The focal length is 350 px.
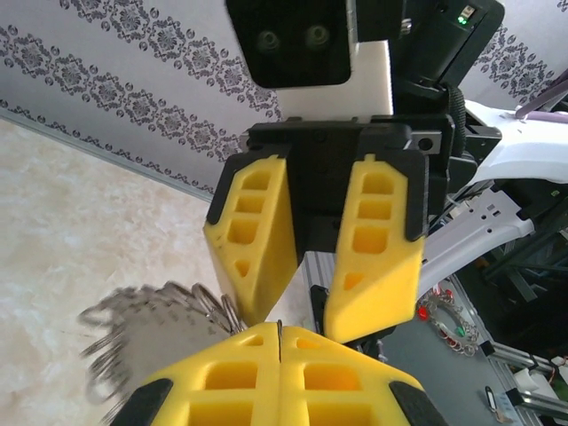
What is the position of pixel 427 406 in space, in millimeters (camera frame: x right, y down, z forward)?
(25, 31, 57)

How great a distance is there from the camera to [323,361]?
0.072 meters

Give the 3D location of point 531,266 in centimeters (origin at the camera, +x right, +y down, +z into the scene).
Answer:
(236.0, 47.3, 321.9)

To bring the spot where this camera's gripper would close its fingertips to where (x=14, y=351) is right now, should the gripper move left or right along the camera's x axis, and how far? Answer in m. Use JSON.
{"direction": "left", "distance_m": 0.259}

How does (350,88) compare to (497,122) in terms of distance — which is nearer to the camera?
(350,88)

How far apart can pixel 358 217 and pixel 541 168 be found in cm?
29.8

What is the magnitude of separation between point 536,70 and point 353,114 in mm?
691

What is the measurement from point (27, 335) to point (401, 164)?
1.320ft

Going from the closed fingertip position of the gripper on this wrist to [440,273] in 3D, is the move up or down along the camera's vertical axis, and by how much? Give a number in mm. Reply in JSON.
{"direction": "down", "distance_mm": 40}

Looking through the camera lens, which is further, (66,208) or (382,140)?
(66,208)

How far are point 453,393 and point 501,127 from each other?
0.572 metres

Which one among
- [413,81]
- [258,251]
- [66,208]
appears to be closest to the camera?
[258,251]

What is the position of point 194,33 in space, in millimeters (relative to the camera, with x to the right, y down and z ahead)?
(-134, -295, 560)

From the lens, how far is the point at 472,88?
2.141 feet

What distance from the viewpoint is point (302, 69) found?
13.8 centimetres

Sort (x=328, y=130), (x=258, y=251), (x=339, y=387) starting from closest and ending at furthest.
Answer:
(x=339, y=387)
(x=258, y=251)
(x=328, y=130)

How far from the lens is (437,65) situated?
0.624ft

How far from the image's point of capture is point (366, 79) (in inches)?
5.61

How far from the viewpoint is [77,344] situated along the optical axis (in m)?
0.372

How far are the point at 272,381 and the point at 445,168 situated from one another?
13.2 centimetres

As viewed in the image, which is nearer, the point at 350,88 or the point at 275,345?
the point at 275,345

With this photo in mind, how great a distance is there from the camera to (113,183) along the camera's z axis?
0.566 meters

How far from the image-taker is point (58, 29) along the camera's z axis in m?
0.542

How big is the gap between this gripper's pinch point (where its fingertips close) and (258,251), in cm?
3.3

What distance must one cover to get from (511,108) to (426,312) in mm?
463

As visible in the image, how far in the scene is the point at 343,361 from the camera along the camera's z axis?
7.2 centimetres

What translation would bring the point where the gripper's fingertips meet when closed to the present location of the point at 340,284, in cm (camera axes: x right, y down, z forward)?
(1.8, -1.4, 0.9)
